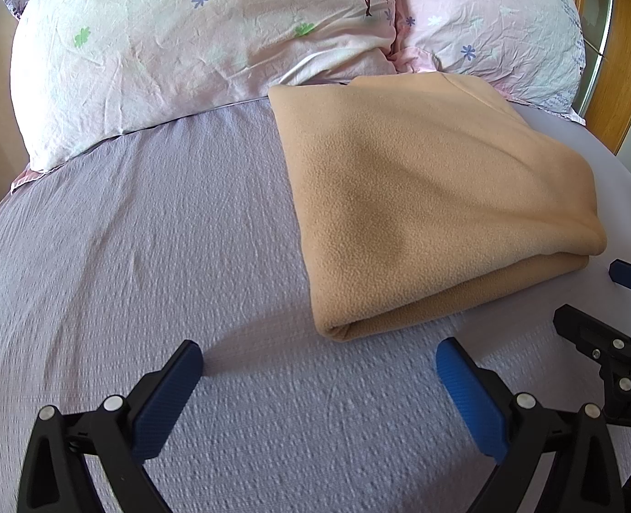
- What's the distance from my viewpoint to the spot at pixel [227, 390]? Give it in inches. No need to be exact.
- Maybe 4 in.
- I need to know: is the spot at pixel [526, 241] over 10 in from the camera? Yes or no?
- no
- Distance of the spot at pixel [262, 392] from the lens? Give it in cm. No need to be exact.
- I'd say 11 cm.
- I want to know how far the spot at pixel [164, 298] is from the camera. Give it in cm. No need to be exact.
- It's roughly 14 cm from the lens.
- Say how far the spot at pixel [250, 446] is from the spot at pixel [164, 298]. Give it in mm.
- Roughly 80 mm.
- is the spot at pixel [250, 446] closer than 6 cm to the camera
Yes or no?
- no
